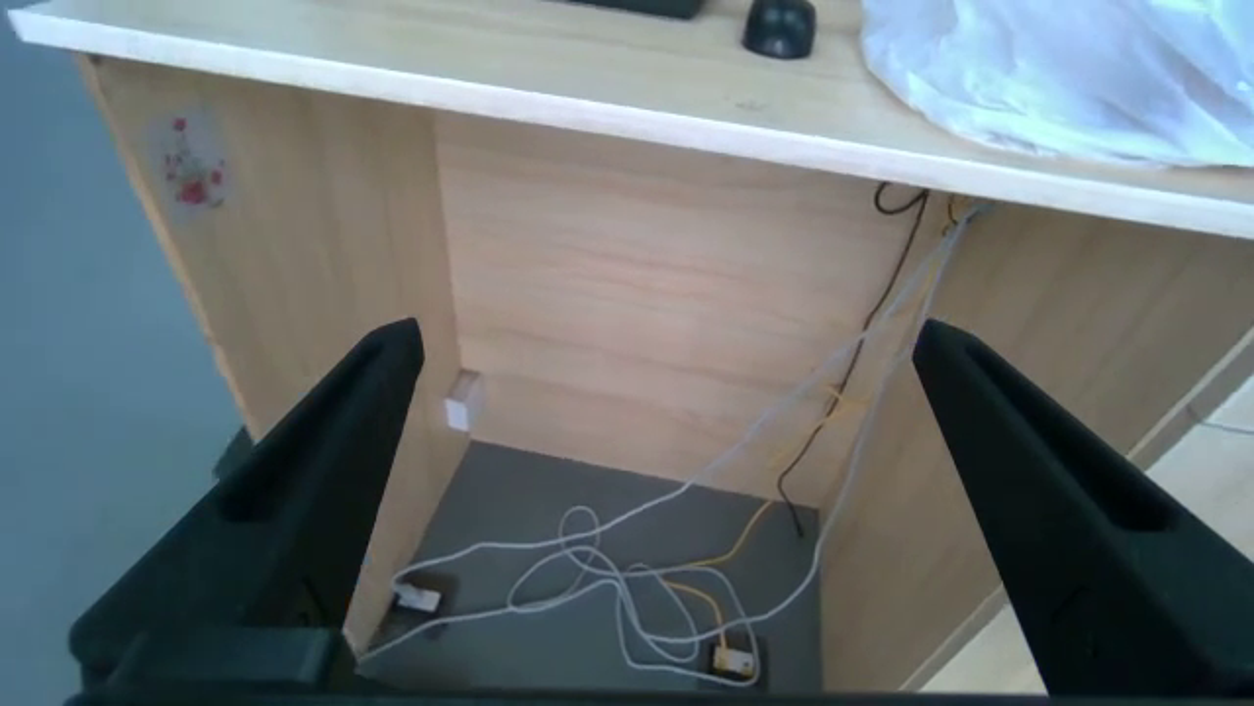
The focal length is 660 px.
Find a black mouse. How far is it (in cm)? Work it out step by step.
Position in the image: (790, 30)
Edge pixels: (745, 29), (816, 29)
Apparent span = 816 − 745 = 71 px
Actual span ≈ 4.9 cm
Depth = focal length × actual span ÷ apparent span = 660 × 4.9 ÷ 71 = 45.5 cm
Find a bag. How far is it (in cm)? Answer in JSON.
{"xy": [1090, 79], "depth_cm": 34.8}
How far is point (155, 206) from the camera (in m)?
0.483
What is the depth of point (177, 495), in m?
1.219
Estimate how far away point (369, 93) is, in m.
0.365
